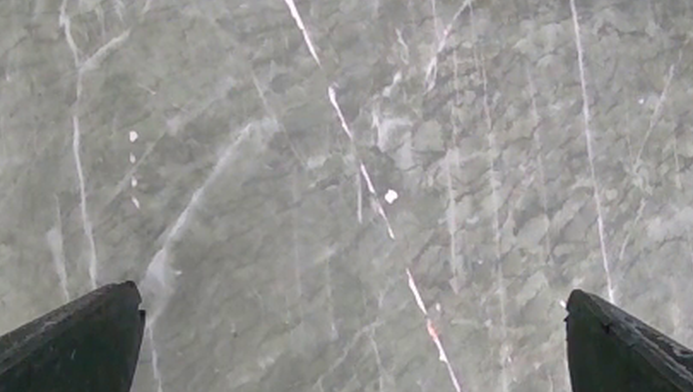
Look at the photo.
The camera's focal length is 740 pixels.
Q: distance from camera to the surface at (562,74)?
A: About 17.6in.
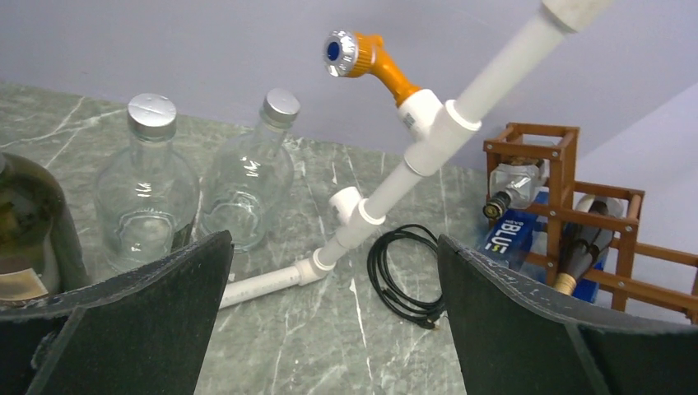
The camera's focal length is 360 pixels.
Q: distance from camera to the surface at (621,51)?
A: About 24.3in.
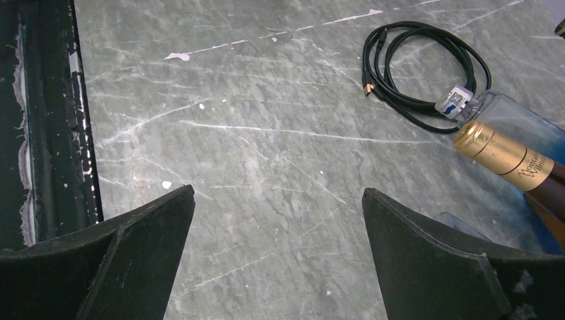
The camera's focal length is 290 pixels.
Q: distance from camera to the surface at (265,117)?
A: About 14.6in.
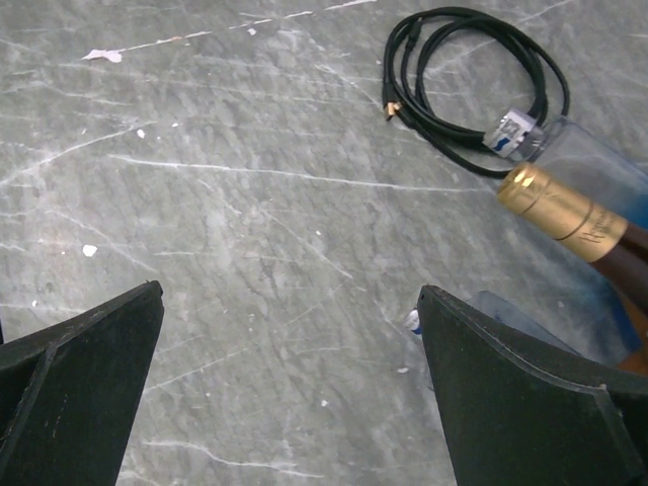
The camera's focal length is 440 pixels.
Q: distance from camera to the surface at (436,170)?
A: About 15.7in.
